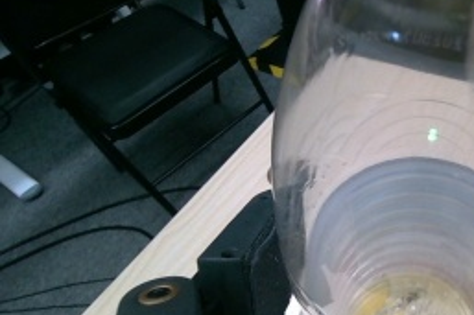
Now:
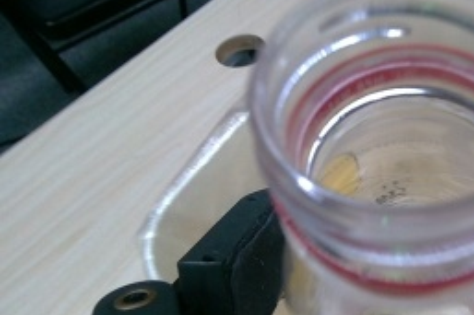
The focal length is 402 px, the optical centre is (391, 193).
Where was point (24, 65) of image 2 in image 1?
[82, 149]
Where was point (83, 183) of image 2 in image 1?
hidden
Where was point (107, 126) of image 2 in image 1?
[191, 246]
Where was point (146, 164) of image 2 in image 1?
hidden
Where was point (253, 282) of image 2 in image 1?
on the gripper
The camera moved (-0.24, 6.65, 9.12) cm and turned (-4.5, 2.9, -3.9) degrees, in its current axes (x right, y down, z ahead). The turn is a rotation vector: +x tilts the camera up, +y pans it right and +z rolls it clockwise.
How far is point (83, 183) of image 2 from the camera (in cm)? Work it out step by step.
In image 1: hidden, so can't triangulate
Estimated depth: about 30.8 cm
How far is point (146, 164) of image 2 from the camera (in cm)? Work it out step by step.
In image 1: hidden, so can't triangulate
Estimated depth: about 31.7 cm
